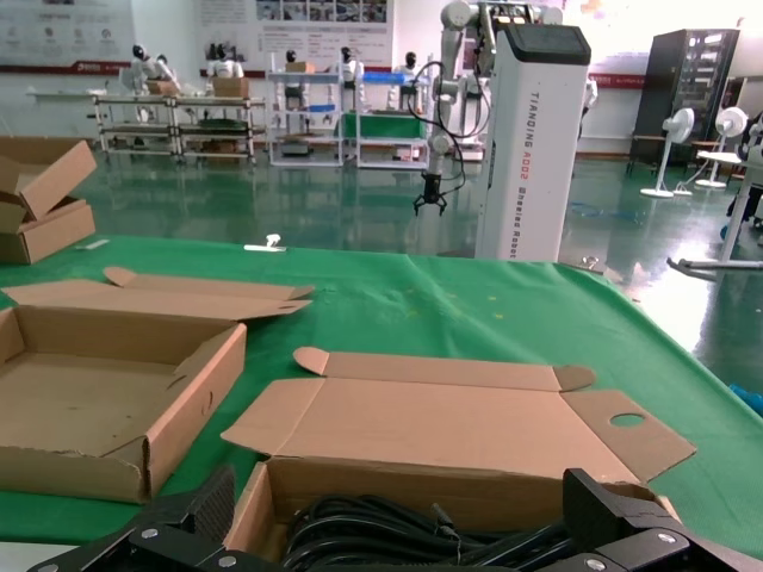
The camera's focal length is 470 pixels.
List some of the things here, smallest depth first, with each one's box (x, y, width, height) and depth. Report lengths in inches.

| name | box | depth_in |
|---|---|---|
| coiled black cable | [281, 496, 294, 76] | 10.9 |
| open cardboard box | [223, 348, 472, 213] | 13.5 |
| open cardboard box | [0, 268, 312, 234] | 17.1 |
| open cardboard box | [0, 137, 95, 128] | 27.9 |
| white robot cabinet | [414, 1, 176, 260] | 54.8 |
| white pedestal fan | [695, 107, 53, 82] | 156.0 |
| white pedestal fan | [640, 108, 54, 90] | 169.6 |
| black server rack | [629, 29, 110, 134] | 175.2 |
| green storage bin | [343, 113, 84, 26] | 178.4 |
| open cardboard box | [212, 77, 37, 22] | 186.6 |
| metal shelf rack | [354, 67, 79, 103] | 188.3 |
| open cardboard box | [285, 62, 31, 12] | 189.7 |
| metal shelf rack | [170, 97, 96, 69] | 191.0 |
| open cardboard box | [147, 80, 33, 17] | 192.0 |
| green storage bin | [198, 118, 49, 12] | 192.4 |
| metal shelf rack | [92, 94, 87, 67] | 199.3 |

